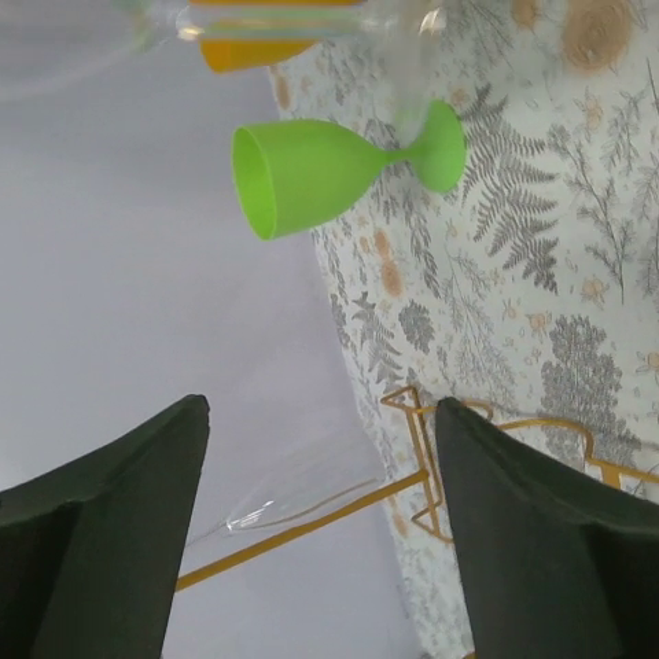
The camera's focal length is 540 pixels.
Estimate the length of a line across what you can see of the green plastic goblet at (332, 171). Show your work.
Real size ≈ 18.5 cm
Edge pixels: (235, 185), (464, 153)
Size in pixels = √((464 - 235)² + (185 - 153)²) = 231 px
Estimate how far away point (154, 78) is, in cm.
66.0
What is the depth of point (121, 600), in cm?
8.6
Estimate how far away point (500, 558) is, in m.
0.092
